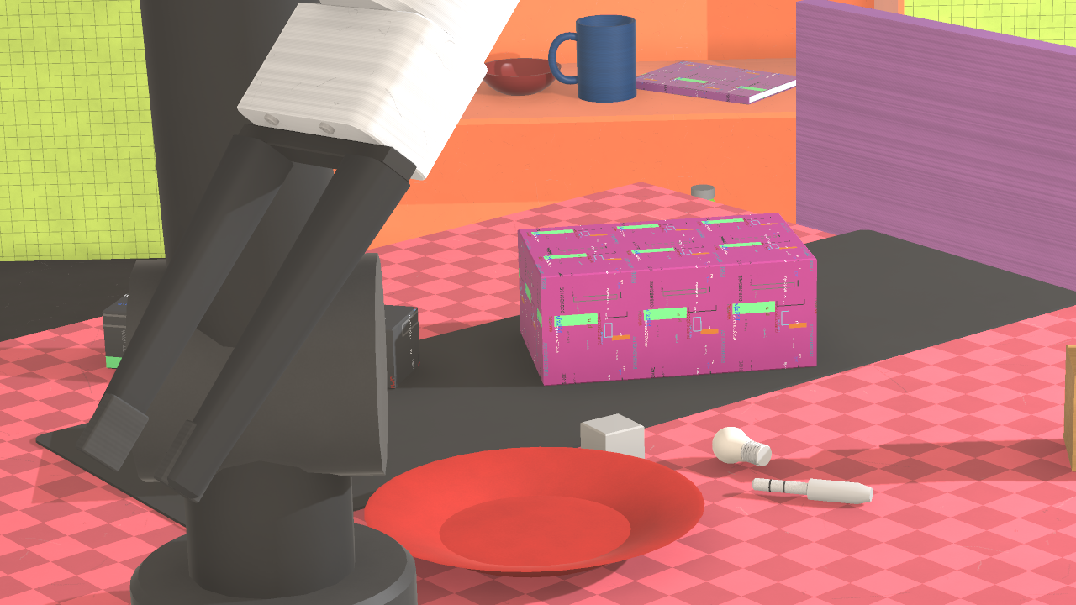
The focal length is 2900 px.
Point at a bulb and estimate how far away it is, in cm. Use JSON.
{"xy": [739, 448], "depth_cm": 153.7}
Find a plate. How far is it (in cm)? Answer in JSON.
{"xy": [535, 510], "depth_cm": 148.3}
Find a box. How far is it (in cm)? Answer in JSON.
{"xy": [667, 298], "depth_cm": 167.0}
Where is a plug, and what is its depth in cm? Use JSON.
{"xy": [819, 490], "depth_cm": 149.0}
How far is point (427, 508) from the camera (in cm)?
147.6
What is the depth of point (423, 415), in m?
1.633
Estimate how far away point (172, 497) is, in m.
1.521
